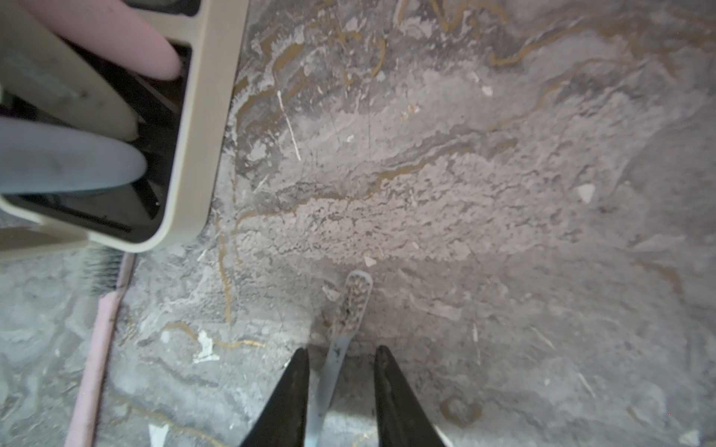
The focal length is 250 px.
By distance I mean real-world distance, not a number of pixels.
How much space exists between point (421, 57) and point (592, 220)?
0.080 metres

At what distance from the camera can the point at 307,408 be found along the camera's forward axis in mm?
95

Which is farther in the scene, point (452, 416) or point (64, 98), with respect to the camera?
point (452, 416)

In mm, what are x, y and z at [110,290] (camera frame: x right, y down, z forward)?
(-103, 29, 110)

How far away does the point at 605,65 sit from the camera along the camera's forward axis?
83mm

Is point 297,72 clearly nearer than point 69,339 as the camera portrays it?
Yes

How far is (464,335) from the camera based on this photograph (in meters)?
0.094

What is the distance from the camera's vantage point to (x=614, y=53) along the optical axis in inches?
3.25

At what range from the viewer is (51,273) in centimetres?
11.8

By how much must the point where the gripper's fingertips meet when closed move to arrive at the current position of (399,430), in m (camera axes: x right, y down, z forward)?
(0.015, 0.002, -0.028)

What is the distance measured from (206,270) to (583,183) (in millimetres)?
146

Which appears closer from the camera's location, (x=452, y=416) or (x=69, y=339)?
(x=452, y=416)

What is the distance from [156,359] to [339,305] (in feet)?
0.288

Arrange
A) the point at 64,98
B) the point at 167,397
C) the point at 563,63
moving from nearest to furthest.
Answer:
the point at 64,98 < the point at 563,63 < the point at 167,397

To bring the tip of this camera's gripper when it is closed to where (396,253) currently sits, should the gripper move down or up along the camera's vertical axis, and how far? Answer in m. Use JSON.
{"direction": "up", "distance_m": 0.039}

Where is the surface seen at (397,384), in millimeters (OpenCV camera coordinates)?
(17, 47, 76)

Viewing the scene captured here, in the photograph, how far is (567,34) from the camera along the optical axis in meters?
0.084

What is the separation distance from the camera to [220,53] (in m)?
0.090

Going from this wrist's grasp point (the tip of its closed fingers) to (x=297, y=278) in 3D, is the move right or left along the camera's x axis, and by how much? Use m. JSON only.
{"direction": "left", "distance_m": 0.019}

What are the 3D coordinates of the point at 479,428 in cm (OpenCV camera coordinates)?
(5.2, 7.4, 9.5)

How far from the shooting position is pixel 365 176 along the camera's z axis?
95 millimetres

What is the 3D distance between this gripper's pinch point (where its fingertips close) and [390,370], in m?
0.020

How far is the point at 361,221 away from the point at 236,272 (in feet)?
0.184

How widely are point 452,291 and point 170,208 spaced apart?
4.18 inches

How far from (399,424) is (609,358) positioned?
3.22 inches

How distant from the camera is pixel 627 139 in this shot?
0.274ft

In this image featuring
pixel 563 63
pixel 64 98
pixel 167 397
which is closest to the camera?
pixel 64 98
